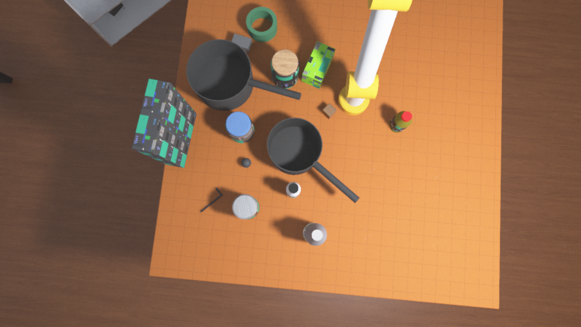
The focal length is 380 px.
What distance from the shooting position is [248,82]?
1172 mm

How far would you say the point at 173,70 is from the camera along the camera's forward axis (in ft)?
7.268

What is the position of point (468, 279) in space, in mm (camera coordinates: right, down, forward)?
(561, 367, 1203)

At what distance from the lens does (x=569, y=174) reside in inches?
84.64

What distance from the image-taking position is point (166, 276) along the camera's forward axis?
119.6 cm

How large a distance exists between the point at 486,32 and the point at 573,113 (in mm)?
1306

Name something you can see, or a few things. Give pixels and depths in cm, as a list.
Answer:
- pot (300, 150): 125.4 cm
- bottle (401, 121): 118.1 cm
- block (242, 41): 127.7 cm

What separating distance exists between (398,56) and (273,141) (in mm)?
522

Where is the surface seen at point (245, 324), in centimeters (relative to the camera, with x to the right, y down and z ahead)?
(-23.8, 84.7, 201.6)

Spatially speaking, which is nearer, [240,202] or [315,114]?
[240,202]

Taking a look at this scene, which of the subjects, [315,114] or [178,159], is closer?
[178,159]

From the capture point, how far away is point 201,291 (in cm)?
203.8

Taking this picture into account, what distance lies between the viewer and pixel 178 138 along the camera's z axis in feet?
3.716

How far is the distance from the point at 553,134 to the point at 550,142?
0.051 m

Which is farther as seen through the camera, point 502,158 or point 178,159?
point 502,158

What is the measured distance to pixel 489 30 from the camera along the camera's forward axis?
132.6 centimetres

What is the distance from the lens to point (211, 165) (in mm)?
1248

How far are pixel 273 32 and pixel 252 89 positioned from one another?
20.4 centimetres
